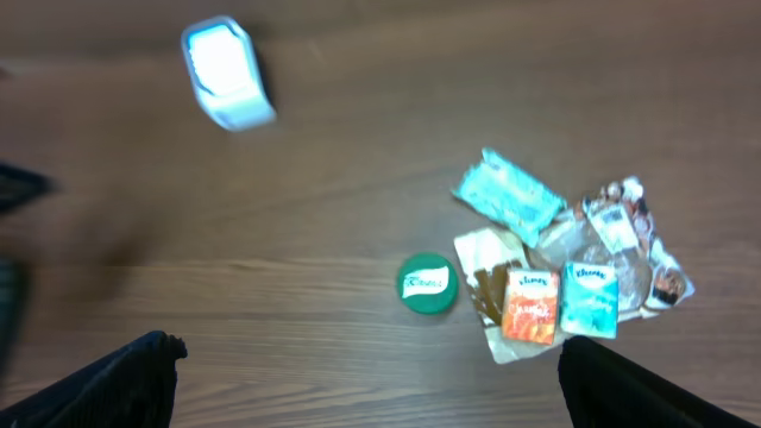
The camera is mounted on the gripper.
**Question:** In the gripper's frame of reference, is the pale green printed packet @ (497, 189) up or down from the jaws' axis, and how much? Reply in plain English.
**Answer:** It's 4.0 inches down in the gripper's frame.

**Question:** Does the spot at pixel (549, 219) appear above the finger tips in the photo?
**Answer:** Yes.

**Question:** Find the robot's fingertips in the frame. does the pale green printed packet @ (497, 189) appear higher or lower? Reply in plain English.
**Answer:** In the frame, the pale green printed packet @ (497, 189) appears higher than the robot's fingertips.

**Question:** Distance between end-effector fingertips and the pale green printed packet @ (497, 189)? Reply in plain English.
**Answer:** 16.3 inches from the fingertips.

